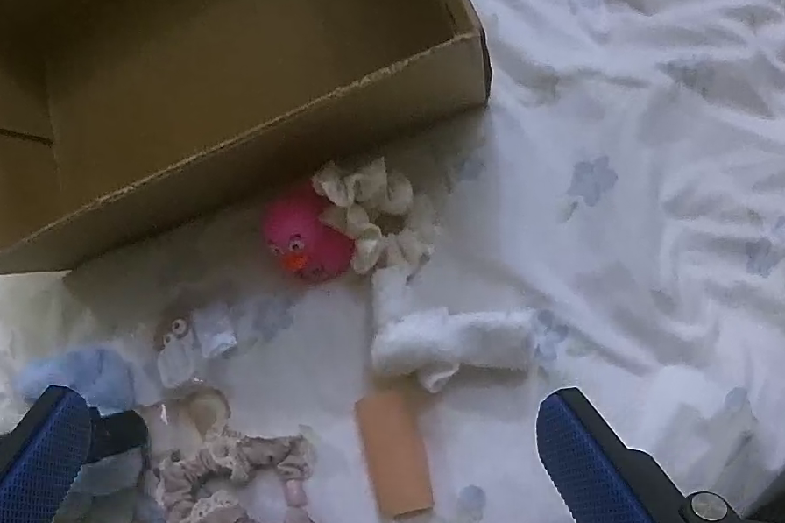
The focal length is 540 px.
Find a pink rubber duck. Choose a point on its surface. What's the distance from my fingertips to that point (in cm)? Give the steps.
Where the fingertips would meet: at (321, 389), depth ≈ 12.9 cm
Pink rubber duck: at (308, 236), depth ≈ 22.9 cm
Ahead = object depth − fingertip depth = 22.9 − 12.9 = 10.0 cm
Right of the fingertips ≈ -0.5 cm
Down from the fingertips ≈ -3.8 cm
Distance = √(ahead² + right² + down²) = √(10.0² + (-0.5)² + (-3.8)²) = 10.7 cm
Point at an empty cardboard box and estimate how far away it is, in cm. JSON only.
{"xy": [190, 44], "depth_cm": 31.2}
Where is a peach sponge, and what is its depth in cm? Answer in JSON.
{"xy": [396, 462], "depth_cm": 20.0}
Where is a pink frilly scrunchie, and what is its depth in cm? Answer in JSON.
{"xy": [242, 499], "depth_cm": 22.3}
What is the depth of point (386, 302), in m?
0.217
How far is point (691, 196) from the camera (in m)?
0.186
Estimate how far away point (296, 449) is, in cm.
22.0
